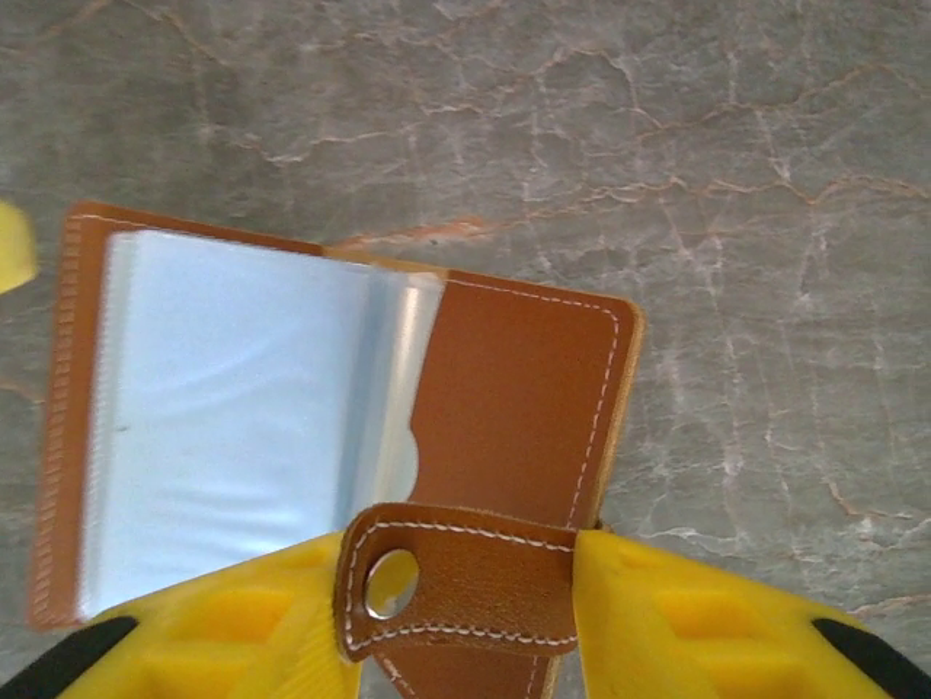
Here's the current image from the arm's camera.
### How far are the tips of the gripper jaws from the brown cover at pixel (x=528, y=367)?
~59 mm

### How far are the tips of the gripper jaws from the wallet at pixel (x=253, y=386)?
~77 mm

